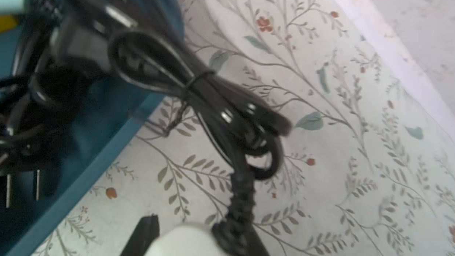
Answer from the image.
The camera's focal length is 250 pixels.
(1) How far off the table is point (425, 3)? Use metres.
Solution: 0.041 m
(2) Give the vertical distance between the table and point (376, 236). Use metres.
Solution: 0.000 m
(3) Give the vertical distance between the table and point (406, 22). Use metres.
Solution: 0.019 m
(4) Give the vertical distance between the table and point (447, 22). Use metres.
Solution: 0.045 m
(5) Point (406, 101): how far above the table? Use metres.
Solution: 0.000 m
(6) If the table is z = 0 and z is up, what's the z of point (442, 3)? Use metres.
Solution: 0.051 m
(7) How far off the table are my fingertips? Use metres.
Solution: 0.067 m
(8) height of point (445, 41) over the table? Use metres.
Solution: 0.035 m
